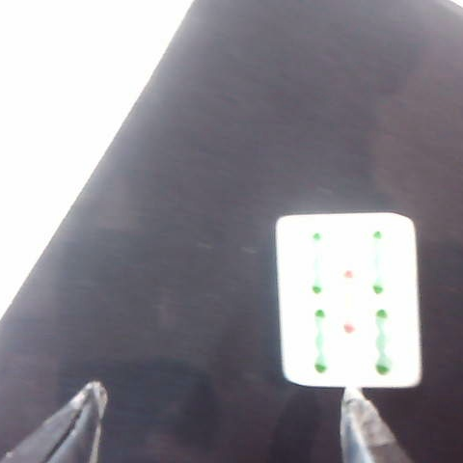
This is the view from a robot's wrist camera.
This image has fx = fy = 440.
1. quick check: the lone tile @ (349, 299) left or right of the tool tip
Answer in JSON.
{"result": "right"}
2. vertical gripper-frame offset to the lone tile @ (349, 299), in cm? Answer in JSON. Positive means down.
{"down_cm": -0.7}
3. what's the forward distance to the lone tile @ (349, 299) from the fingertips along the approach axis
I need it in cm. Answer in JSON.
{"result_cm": 2.9}
